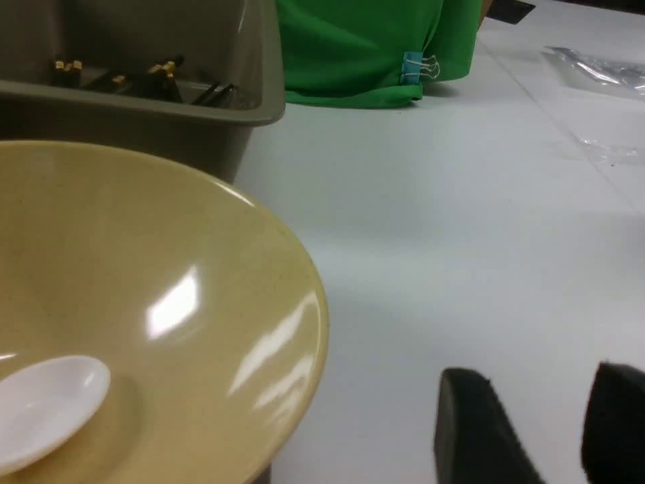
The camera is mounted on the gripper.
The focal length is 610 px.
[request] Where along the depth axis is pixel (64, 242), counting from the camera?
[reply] 29.5 centimeters, roughly.
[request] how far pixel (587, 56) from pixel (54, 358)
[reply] Estimated: 80.7 centimeters.
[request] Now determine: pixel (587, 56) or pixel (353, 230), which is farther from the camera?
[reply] Pixel (587, 56) is deeper.
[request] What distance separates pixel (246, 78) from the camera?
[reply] Looks like 49.7 centimeters.
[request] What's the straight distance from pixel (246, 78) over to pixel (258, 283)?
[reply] My estimate is 27.6 centimeters.
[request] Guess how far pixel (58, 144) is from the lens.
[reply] 29.3 centimeters.
